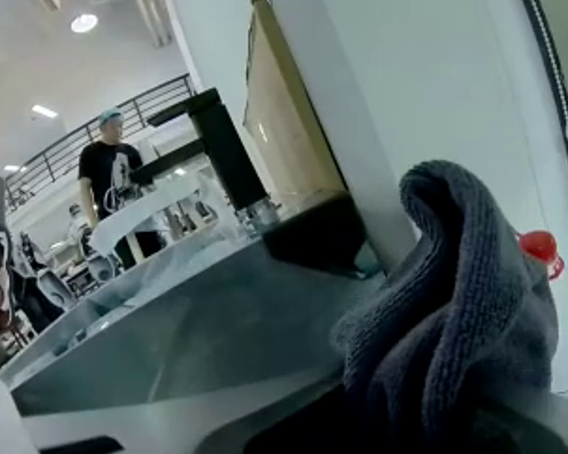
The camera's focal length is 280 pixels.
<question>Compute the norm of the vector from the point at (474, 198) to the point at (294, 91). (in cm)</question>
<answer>They're about 23.3 cm apart.</answer>
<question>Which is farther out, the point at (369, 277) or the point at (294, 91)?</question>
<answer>The point at (294, 91) is the more distant one.</answer>
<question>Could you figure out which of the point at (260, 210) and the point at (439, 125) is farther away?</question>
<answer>The point at (260, 210) is further away.</answer>
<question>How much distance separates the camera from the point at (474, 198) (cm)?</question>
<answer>About 7.3 cm.</answer>
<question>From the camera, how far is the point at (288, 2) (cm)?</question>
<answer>That's 21.7 cm.</answer>
